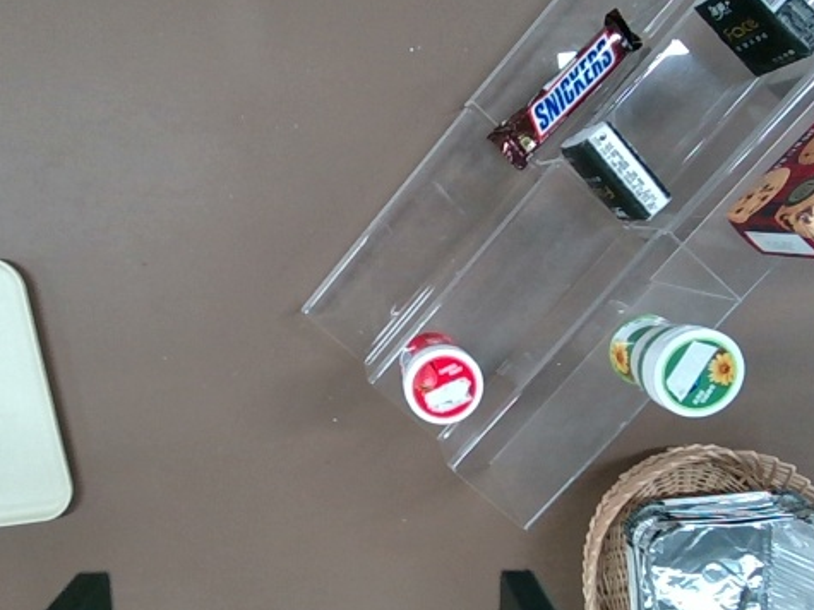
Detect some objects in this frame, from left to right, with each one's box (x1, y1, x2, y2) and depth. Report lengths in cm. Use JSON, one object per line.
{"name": "white plastic jar", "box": [401, 332, 483, 425], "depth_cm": 41.2}
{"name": "chocolate bar", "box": [487, 10, 643, 170], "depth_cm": 50.3}
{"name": "small black box", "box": [562, 122, 670, 221], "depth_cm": 43.6}
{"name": "white plastic jar", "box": [610, 317, 745, 418], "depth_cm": 38.9}

